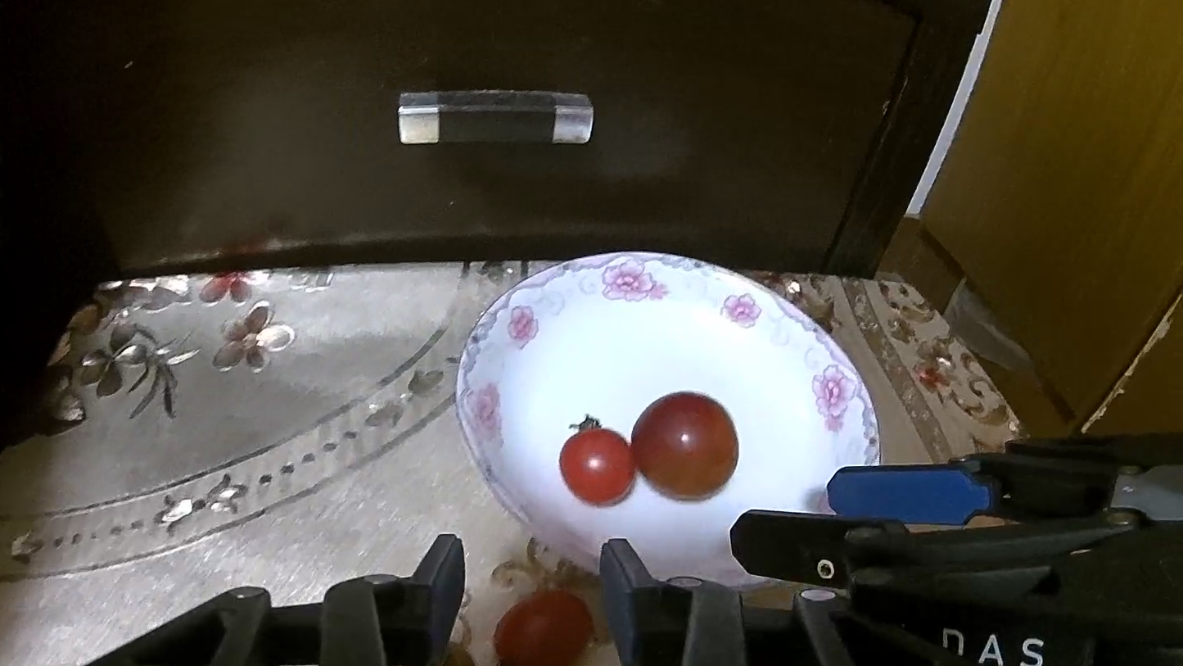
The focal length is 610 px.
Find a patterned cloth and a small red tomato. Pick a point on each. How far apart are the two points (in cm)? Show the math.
Patterned cloth: pixel (230, 430), depth ≈ 24.6 cm
Small red tomato: pixel (598, 468), depth ≈ 22.0 cm
Gap in the image plane ≈ 15.7 cm
Depth gap = 24.6 - 22.0 = 2.6 cm
Straight-line distance = √(gap in the image plane² + depth gap²) = √(15.7² + 2.6²) = 15.9 cm
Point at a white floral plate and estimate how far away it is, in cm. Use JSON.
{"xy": [598, 334], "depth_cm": 28.7}
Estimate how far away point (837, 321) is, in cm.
32.4
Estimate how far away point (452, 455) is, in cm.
25.0
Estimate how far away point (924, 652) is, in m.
0.070
